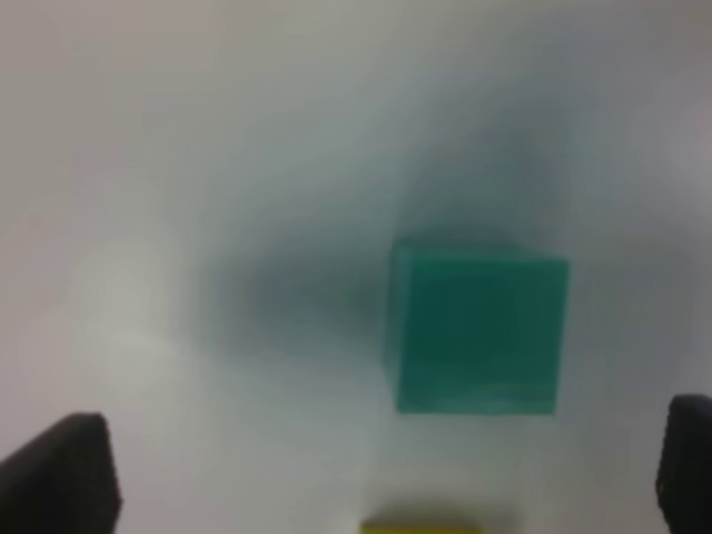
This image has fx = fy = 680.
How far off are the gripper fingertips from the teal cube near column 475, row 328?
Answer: 52 mm.
